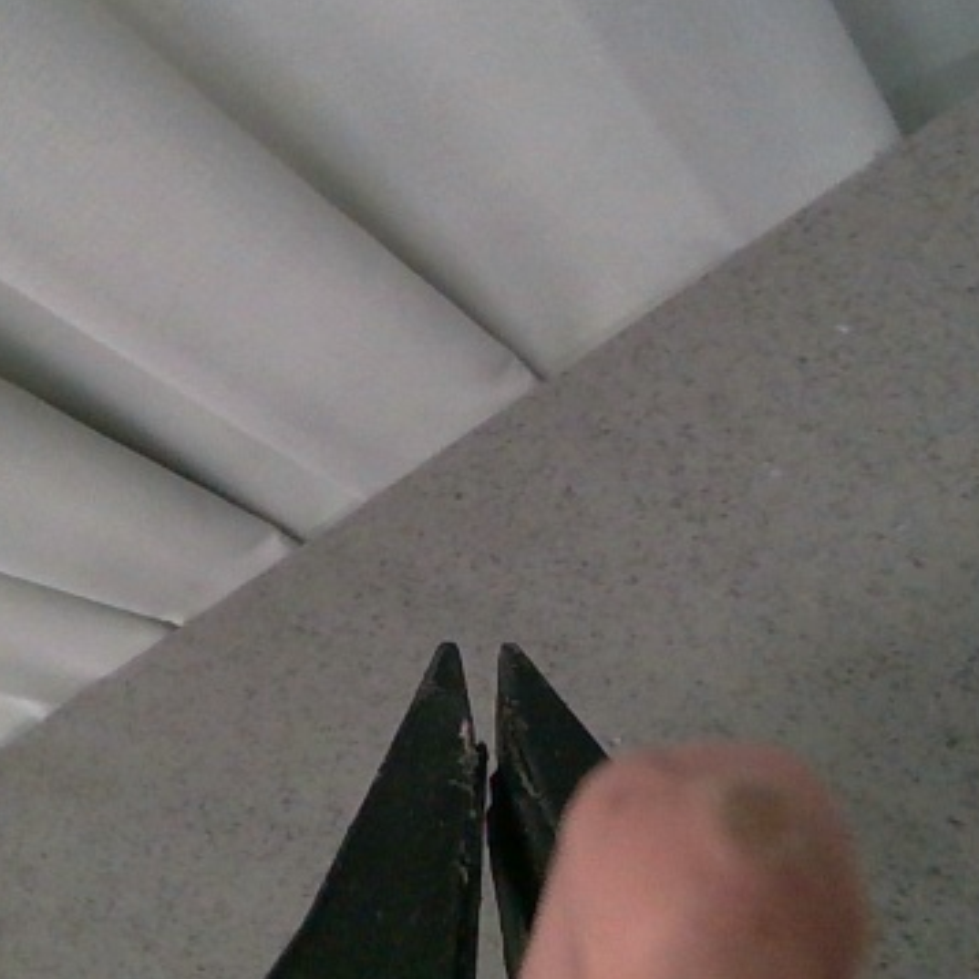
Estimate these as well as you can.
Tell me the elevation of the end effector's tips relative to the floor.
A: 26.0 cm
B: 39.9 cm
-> A: 26.0 cm
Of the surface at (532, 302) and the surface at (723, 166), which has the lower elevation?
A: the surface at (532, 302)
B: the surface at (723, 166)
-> A: the surface at (532, 302)
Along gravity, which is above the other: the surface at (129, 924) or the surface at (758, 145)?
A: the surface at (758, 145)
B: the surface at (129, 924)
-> A: the surface at (758, 145)
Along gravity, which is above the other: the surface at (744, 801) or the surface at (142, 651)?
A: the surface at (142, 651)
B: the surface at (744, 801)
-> B: the surface at (744, 801)
